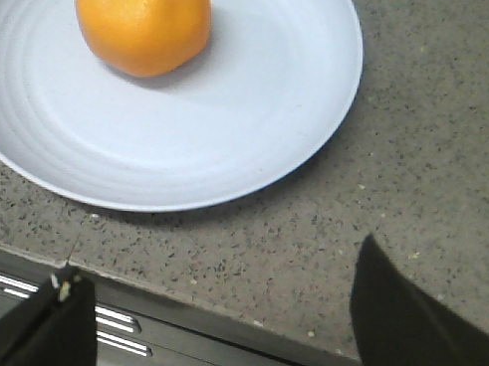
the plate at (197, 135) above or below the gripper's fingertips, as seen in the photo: above
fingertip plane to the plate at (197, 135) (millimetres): 166
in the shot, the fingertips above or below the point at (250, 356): above
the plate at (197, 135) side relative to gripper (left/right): left
